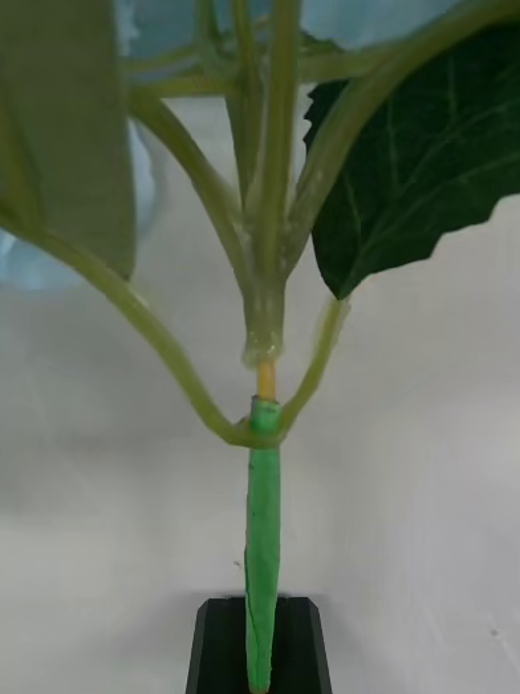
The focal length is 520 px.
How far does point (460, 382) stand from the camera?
93 mm

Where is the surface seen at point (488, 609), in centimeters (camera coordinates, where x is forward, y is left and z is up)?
(9.7, -4.3, -4.9)

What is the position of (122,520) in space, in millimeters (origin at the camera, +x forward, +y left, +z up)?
(98, 26, -33)

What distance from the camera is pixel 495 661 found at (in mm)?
98

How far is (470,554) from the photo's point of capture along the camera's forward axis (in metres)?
0.10

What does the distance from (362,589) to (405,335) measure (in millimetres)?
48

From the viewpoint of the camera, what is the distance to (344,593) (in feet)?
0.32

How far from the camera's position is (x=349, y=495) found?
0.10 m

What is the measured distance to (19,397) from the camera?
96mm

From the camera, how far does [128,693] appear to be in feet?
0.33

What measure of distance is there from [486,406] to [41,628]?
0.09 m

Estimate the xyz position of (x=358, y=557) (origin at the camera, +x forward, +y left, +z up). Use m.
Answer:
(0.097, -0.018, -0.039)

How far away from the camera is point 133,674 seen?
0.10 metres

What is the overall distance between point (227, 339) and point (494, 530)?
60 mm

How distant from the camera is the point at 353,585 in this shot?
97mm

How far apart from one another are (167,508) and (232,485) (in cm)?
1.3

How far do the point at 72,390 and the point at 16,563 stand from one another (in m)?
0.04
